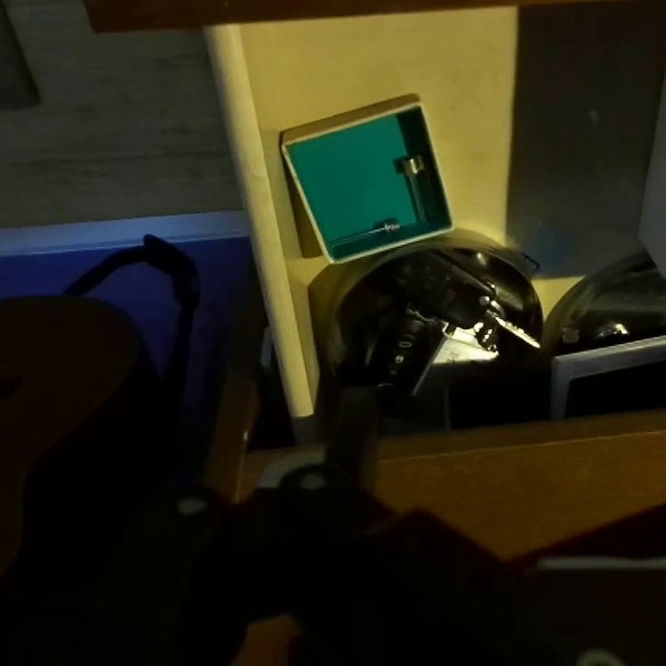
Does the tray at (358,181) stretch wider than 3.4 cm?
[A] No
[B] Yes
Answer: [B]
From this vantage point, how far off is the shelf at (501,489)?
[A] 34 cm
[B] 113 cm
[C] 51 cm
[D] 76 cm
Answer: [A]
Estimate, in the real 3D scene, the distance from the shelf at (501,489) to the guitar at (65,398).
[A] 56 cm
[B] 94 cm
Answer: [A]
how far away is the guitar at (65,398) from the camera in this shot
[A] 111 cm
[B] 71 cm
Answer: [B]
